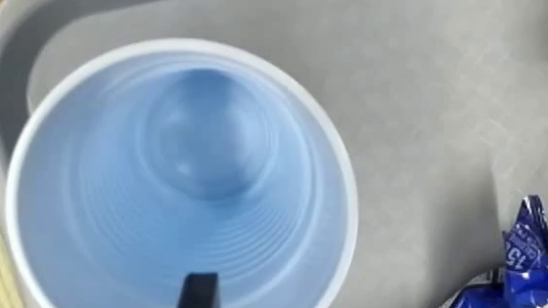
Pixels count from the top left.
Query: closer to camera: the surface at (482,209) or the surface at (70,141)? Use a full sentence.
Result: Comparing how far the surface at (482,209) and the surface at (70,141) are from the camera, the nearer is the surface at (70,141).
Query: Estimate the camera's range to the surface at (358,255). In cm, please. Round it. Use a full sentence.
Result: The z-distance from the camera to the surface at (358,255) is 32 centimetres.
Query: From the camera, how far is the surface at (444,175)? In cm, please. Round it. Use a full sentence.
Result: From the viewpoint of this photo, the surface at (444,175) is 31 centimetres away.
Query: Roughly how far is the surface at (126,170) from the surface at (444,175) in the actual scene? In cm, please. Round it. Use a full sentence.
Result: From the surface at (126,170) to the surface at (444,175) it is 14 centimetres.
